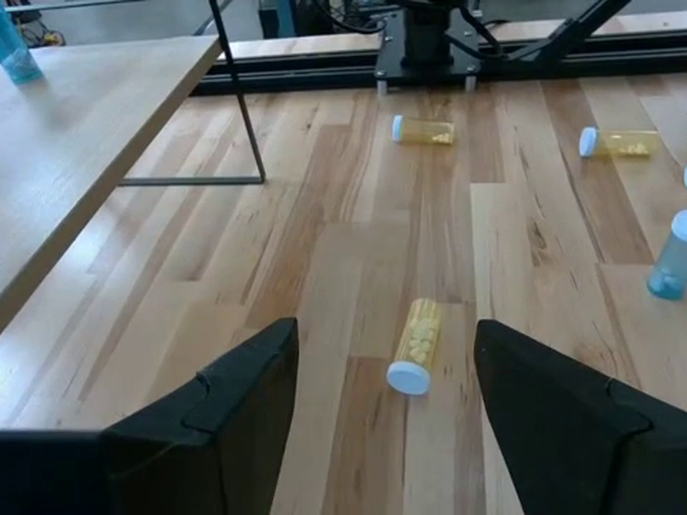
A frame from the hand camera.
forward reach from the fingertips to the yellow bottle at (415, 344) ... 17 cm.
the yellow bottle at (415, 344) L/R of the jaws ... Right.
EE-frame vertical error the yellow bottle at (415, 344) ... Down: 10 cm.
